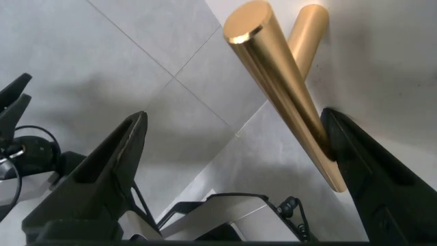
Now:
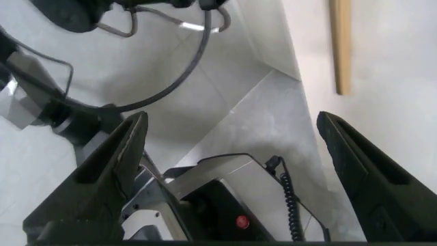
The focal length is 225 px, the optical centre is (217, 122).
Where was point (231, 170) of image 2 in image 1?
[243, 214]
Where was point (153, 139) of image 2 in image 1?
[165, 168]
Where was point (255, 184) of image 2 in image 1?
[268, 235]
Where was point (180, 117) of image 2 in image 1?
[191, 146]
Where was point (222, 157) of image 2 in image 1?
[234, 196]
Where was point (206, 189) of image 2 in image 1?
[214, 236]
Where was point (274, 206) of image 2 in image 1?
out of view
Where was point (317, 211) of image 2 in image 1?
out of view
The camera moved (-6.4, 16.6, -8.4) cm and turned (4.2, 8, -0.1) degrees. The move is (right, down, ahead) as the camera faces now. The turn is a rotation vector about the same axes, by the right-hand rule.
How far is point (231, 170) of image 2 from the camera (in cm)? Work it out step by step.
In image 1: (243, 214)
Lens distortion: small
Without the rotation = (243, 214) rotated by (-4.2, -8, 0.1) degrees = (212, 233)
Shift in y = 233 - 170 = 63 px
Pixels from centre = 233 - 122 = 111 px
Depth = (focal length · move down - pixels from centre · move ahead) / shift = (225 · 16.6 - 111 · (-8.4)) / 63 = (3735 - (-932.4)) / 63 = 4667.4 / 63 = 74.1 cm
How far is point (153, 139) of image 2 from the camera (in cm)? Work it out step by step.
In image 1: (165, 168)
Lens distortion: small
Without the rotation = (165, 168) rotated by (-4.2, -8, 0.1) degrees = (129, 188)
Shift in y = 188 - 139 = 49 px
Pixels from centre = 188 - 122 = 66 px
Depth = (focal length · move down - pixels from centre · move ahead) / shift = (225 · 16.6 - 66 · (-8.4)) / 49 = (3735 - (-554.4)) / 49 = 4289.4 / 49 = 87.5 cm
